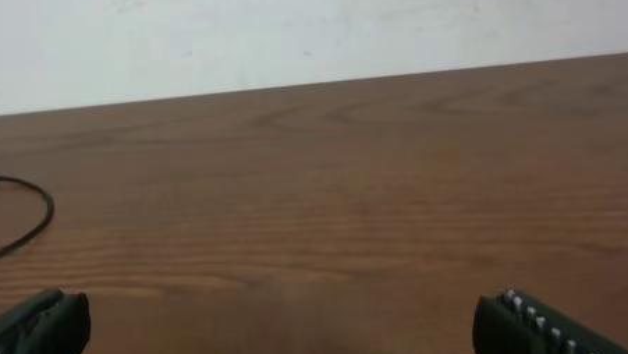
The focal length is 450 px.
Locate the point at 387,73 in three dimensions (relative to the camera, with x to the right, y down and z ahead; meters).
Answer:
(0.099, -0.141, 0.616)

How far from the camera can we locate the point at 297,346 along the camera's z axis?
28.3 cm

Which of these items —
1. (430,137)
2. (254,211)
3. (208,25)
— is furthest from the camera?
(208,25)

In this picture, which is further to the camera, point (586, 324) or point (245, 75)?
point (245, 75)

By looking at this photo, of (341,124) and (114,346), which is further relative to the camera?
(341,124)

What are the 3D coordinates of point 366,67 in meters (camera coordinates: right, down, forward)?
(0.070, -0.147, 0.608)

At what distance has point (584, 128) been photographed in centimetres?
47.3

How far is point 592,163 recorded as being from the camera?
422mm

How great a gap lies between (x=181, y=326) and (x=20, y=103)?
0.478 m

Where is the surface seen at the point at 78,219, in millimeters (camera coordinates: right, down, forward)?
(-215, 39, 400)

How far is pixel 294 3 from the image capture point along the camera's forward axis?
553mm

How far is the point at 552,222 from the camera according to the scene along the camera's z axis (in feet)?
1.189

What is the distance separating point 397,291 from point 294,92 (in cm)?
34.5

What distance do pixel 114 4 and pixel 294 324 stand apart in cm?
45.4

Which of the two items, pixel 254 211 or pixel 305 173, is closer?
pixel 254 211

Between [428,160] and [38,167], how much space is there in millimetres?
415

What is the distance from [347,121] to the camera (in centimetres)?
51.7

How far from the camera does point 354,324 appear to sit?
29.5 centimetres

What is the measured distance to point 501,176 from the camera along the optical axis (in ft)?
1.358

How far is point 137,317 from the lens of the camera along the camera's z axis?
0.307m

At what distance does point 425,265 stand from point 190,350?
0.560ft

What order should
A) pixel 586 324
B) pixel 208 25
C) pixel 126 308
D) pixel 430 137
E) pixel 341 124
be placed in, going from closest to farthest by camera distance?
pixel 586 324
pixel 126 308
pixel 430 137
pixel 341 124
pixel 208 25

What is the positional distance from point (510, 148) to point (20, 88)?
0.611m
